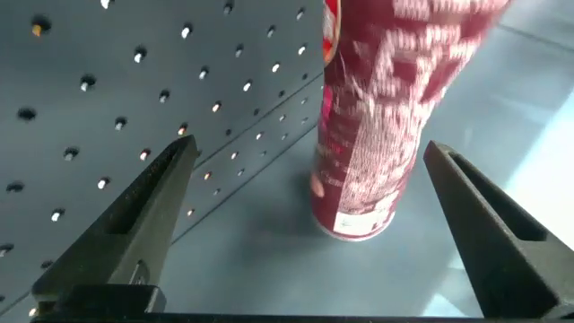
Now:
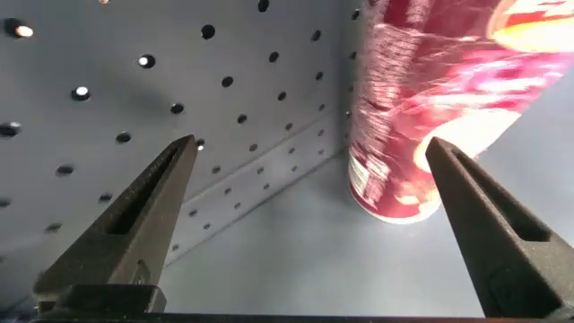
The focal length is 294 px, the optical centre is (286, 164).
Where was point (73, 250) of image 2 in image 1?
on the gripper
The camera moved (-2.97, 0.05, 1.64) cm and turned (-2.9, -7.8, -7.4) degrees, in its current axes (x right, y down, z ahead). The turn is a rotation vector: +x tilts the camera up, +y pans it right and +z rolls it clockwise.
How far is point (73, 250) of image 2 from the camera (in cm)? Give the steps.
Match in image 1: it moves with the camera, so can't triangulate
Depth ≈ 7.3 cm
